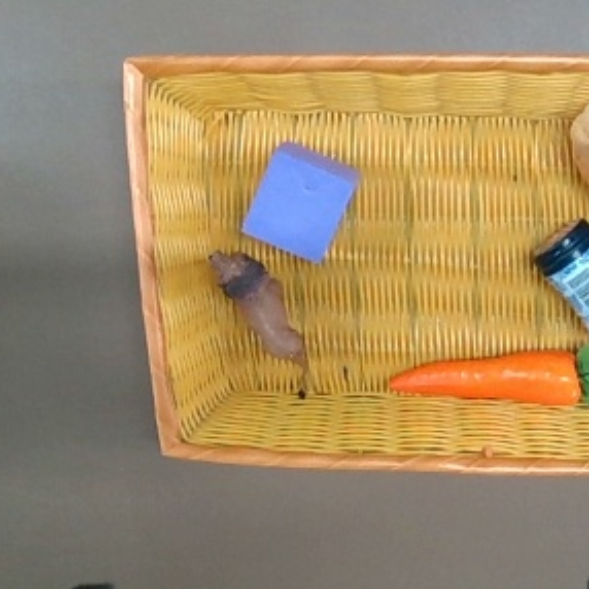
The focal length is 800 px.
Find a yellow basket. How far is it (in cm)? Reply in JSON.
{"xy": [155, 250], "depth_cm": 54.7}
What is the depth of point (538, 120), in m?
0.575
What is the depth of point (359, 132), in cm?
58.7
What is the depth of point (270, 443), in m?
0.580
